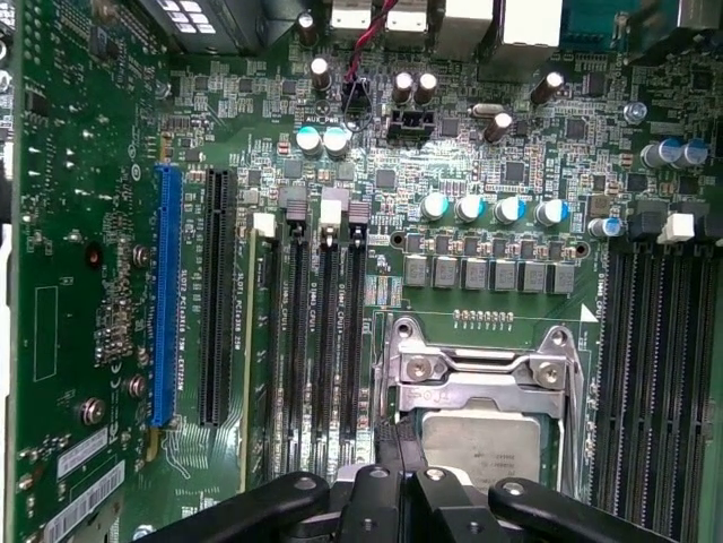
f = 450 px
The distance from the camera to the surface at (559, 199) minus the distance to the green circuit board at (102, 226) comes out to 3.4 centimetres.
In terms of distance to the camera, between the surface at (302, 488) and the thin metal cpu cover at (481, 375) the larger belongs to the thin metal cpu cover at (481, 375).
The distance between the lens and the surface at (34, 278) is 9.5 centimetres.
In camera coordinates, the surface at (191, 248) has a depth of 16.2 centimetres.
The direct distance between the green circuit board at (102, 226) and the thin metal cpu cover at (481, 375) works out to 12.8 centimetres.
